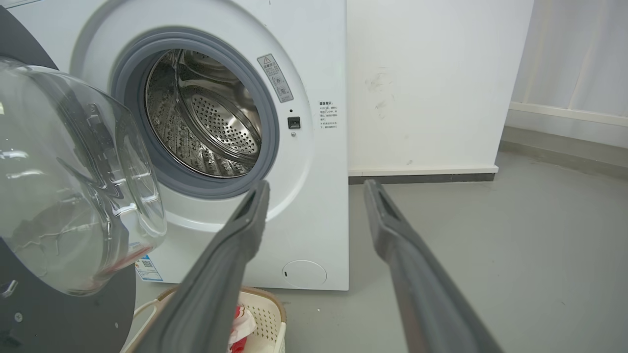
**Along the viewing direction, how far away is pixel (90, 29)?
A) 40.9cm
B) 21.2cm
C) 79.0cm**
A

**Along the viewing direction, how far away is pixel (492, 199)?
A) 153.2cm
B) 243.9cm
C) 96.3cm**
C

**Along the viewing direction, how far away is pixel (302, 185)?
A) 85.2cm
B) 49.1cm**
B

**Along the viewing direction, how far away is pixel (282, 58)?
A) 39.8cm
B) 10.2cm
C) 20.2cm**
A

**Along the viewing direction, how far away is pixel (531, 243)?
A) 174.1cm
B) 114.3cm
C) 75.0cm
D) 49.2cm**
C

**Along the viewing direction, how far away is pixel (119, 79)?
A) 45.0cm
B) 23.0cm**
A

